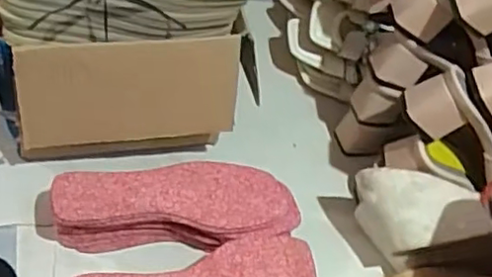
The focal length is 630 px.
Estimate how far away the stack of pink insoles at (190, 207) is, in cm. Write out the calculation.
Edges: (50, 208), (295, 201)
Physical size ≈ 26.6 cm
Apparent size = √((295 − 50)² + (208 − 201)²) = 245 px
Distance = focal length × physical size / apparent size = 630 × 26.6 / 245 = 68.4 cm
